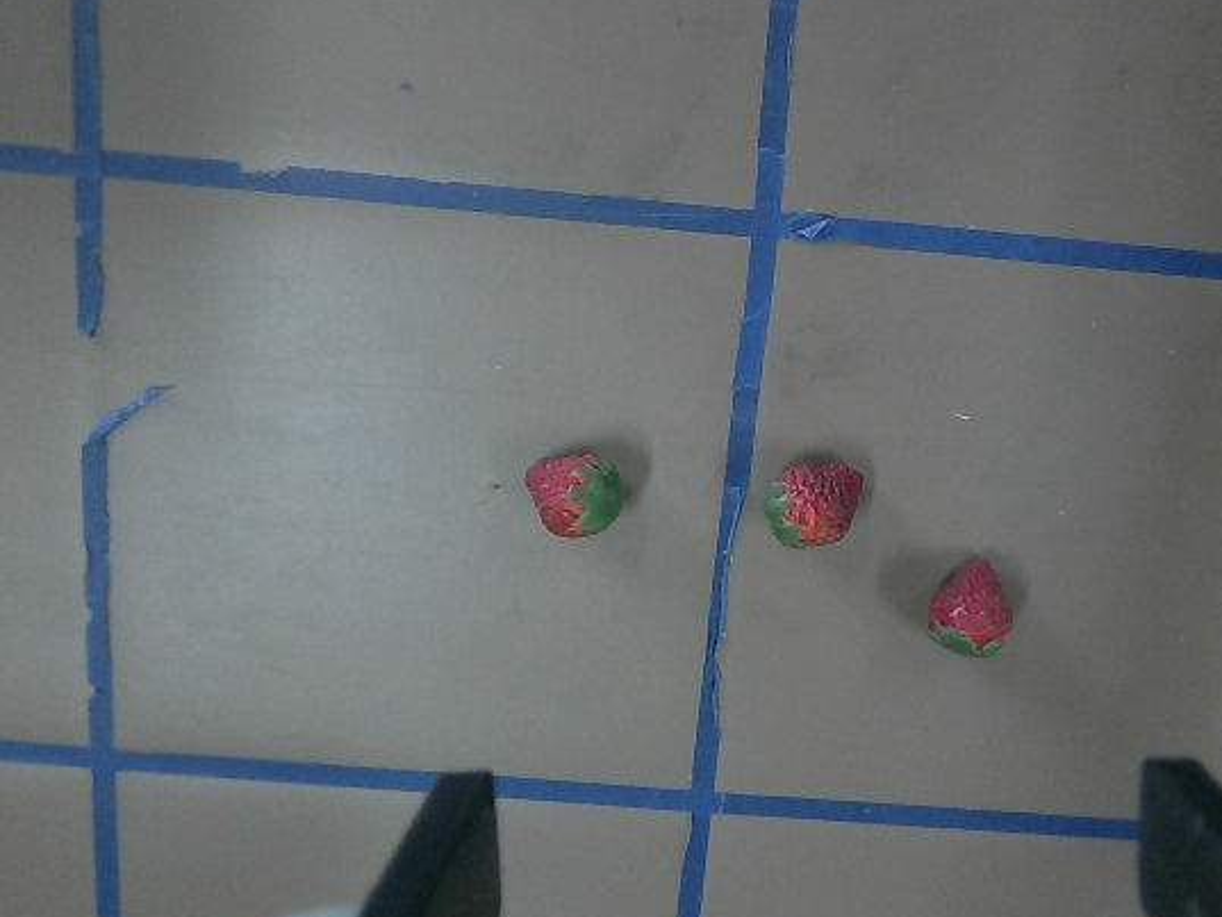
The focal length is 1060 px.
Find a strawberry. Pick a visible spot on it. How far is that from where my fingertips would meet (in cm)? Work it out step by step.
Where the fingertips would meet: pixel (811, 789), depth ≈ 16.0 cm
Strawberry: pixel (579, 485), depth ≈ 37.8 cm
Forward = object depth - fingertip depth = 37.8 - 16.0 = 21.8 cm
Right of the fingertips ≈ -6.7 cm
Down from the fingertips ≈ -3.0 cm
Straight-line distance = sqrt(forward^2 + right^2 + down^2) = sqrt(21.8^2 + (-6.7)^2 + (-3.0)^2) = 23.0 cm
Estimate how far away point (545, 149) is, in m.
0.38
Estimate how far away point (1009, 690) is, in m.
0.43
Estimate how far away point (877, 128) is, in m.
0.38
